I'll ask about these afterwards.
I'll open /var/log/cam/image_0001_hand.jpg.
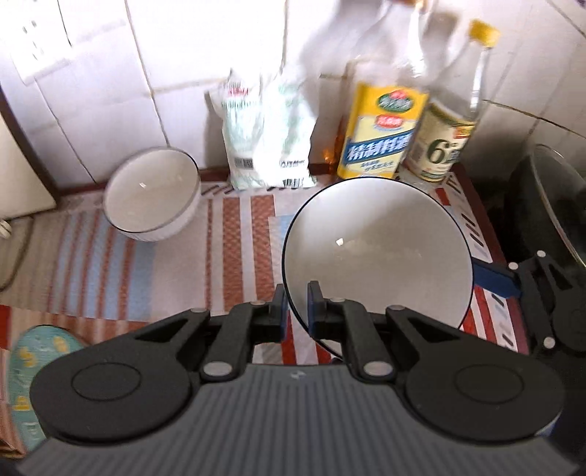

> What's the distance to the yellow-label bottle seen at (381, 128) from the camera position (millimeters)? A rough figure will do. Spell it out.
two hundred fifty-two millimetres
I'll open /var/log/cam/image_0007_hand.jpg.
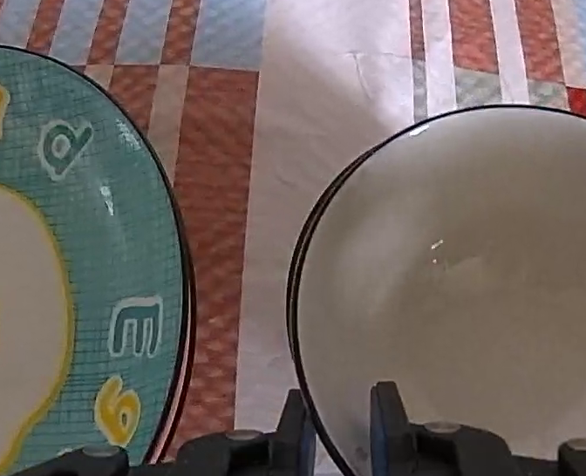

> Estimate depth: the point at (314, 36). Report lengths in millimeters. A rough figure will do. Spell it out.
two hundred seventy-seven millimetres
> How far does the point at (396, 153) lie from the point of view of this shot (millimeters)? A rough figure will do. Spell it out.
one hundred fifty-nine millimetres
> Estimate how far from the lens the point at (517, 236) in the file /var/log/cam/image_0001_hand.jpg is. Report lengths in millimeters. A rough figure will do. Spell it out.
two hundred ninety-nine millimetres
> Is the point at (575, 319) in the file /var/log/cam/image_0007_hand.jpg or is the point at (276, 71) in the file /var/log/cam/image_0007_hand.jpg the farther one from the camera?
the point at (276, 71) in the file /var/log/cam/image_0007_hand.jpg
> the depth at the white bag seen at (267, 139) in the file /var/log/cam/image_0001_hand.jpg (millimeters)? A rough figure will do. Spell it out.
two hundred eighty-nine millimetres
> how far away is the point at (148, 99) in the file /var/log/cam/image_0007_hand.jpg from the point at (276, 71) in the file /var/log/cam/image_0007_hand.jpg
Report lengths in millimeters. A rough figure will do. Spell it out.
fifty-five millimetres
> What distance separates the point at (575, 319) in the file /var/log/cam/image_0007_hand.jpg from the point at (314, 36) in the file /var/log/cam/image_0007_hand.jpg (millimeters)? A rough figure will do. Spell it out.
one hundred seventy-four millimetres
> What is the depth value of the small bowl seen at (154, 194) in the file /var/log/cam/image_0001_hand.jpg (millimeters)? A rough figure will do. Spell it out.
three hundred one millimetres
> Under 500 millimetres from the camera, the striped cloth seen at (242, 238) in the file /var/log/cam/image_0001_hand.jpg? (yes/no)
yes
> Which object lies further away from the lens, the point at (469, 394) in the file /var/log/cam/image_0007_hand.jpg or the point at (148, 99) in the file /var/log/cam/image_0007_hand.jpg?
the point at (148, 99) in the file /var/log/cam/image_0007_hand.jpg
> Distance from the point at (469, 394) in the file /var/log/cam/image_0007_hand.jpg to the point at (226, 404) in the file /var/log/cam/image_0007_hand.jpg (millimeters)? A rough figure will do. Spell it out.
ninety-nine millimetres
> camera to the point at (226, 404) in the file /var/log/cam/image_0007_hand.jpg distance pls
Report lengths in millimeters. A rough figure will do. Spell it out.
two hundred twenty-four millimetres
